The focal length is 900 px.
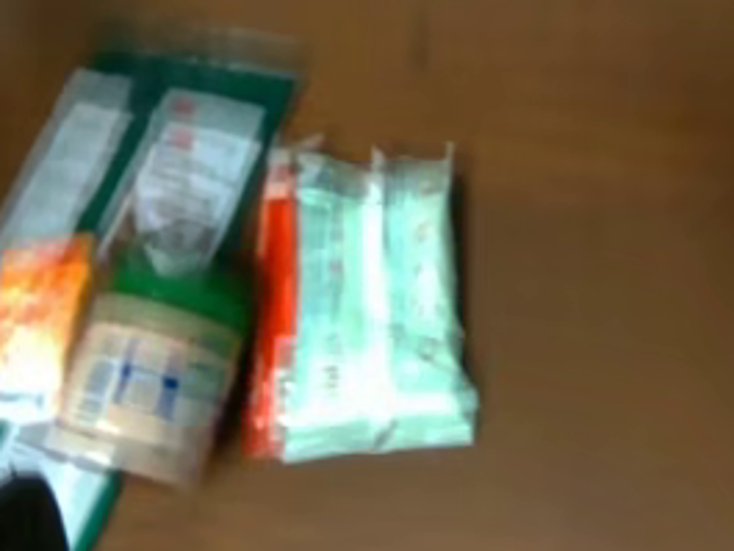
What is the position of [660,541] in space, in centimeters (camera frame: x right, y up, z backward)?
(11.9, -10.8, -35.8)

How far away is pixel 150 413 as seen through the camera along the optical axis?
0.388 metres

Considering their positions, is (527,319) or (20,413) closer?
(527,319)

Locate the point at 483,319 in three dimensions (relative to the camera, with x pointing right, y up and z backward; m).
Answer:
(0.055, -0.020, -0.417)

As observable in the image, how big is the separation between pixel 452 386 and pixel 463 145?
0.421 ft

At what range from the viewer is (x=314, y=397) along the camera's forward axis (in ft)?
1.346

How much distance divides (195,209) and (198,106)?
6.4cm

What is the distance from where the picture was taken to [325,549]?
0.404m

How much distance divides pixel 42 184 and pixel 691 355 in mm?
359

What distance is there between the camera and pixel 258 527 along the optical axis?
41.8 centimetres

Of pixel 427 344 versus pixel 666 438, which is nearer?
pixel 666 438

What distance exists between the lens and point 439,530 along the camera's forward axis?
15.36 inches

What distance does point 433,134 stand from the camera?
1.513 feet

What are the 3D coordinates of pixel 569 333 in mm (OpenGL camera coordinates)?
(92, -26, -401)

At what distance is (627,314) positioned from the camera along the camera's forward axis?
1.294 feet

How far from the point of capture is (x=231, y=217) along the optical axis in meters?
0.477

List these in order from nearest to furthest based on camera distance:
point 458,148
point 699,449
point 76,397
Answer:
point 699,449
point 76,397
point 458,148

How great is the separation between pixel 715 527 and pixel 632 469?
4.0cm

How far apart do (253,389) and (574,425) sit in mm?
149

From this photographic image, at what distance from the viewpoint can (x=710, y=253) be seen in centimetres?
39.1

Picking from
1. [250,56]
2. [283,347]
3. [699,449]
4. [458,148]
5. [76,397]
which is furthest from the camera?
[250,56]

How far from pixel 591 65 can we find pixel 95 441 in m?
0.288

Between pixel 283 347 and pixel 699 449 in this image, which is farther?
pixel 283 347
